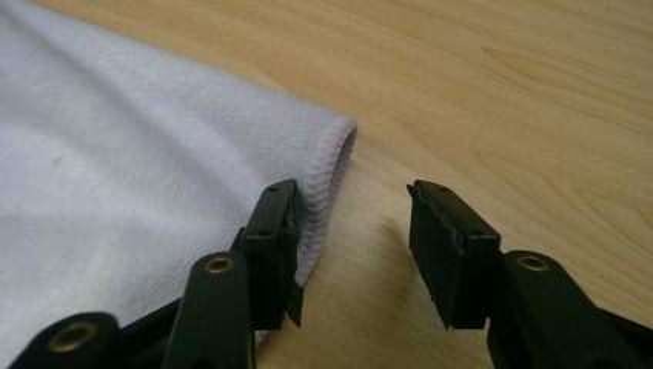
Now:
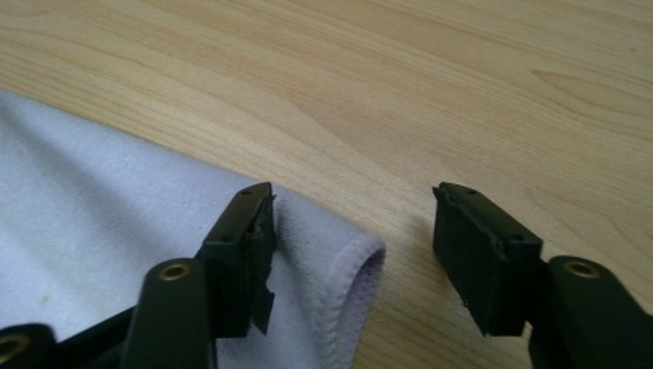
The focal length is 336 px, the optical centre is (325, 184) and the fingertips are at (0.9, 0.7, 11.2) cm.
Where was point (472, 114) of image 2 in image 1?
[428, 84]
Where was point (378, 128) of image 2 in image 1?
[341, 94]
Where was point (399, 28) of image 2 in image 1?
[364, 5]
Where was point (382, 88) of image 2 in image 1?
[346, 59]
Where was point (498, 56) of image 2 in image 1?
[452, 34]
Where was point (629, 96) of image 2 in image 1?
[563, 72]
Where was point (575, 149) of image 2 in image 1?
[516, 117]
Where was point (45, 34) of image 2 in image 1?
out of view
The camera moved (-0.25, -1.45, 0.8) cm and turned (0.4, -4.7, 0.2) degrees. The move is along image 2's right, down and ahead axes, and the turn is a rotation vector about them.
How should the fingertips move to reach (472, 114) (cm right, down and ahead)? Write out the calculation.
Same point in image 1: (428, 84)
Lens distortion: small
Corrected for the turn = (428, 84) rotated by (-0.4, 4.7, -0.2) degrees = (458, 83)
Parallax in y = 83 - 114 = -31 px
Pixels from centre = 83 - 184 = -101 px
Depth = (focal length × move down - pixels from centre × move ahead) / parallax = (336 × (-1.45) - (-101) × 0.8) / (-31) = (-487.2 - (-80.8)) / (-31) = -406.4 / (-31) = 13.1 cm
Right of the camera = (x - centre x) × depth / focal length = (472 - 325) × 13.1 / 336 = 5.7 cm
Down from the camera = (y - centre y) × depth / focal length = (114 - 184) × 13.1 / 336 = -2.7 cm
From the fingertips = (right, down, depth) - fingertips = (5.7, -2.7, 13.1) - (0.9, 0.7, 11.2) = (4.8, -3.4, 1.9) cm
Is that point where the fingertips would close? no
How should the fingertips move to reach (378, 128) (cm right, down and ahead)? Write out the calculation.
Same point in image 1: (341, 94)
Lens distortion: small
Corrected for the turn = (341, 94) rotated by (-0.4, 4.7, -0.2) degrees = (368, 96)
Parallax in y = 96 - 128 = -32 px
Pixels from centre = 96 - 184 = -88 px
Depth = (focal length × move down - pixels from centre × move ahead) / parallax = (336 × (-1.45) - (-88) × 0.8) / (-32) = (-487.2 - (-70.4)) / (-32) = -416.8 / (-32) = 13.0 cm
Right of the camera = (x - centre x) × depth / focal length = (378 - 325) × 13.0 / 336 = 2.1 cm
Down from the camera = (y - centre y) × depth / focal length = (128 - 184) × 13.0 / 336 = -2.2 cm
From the fingertips = (right, down, depth) - fingertips = (2.1, -2.2, 13.0) - (0.9, 0.7, 11.2) = (1.2, -2.9, 1.8) cm
Is that point where the fingertips would close? no
